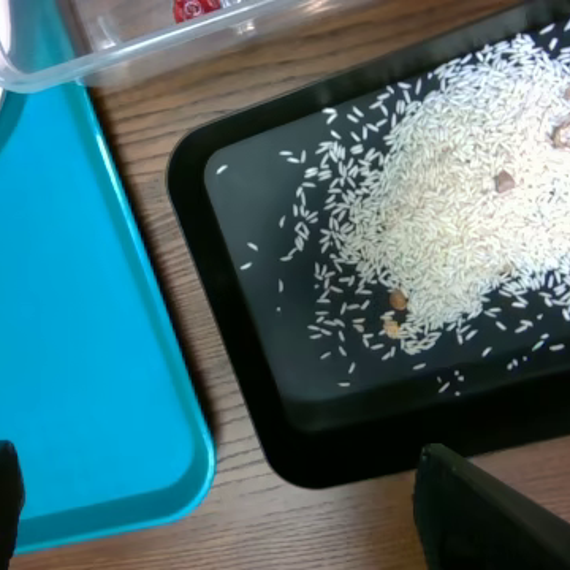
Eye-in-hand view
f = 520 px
1. which way to nudge the arm for the black tray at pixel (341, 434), left or right
right
2. Distance of the black tray from the lens (cm)? A rough figure will do. Say it as you would aloud.
twenty-nine centimetres
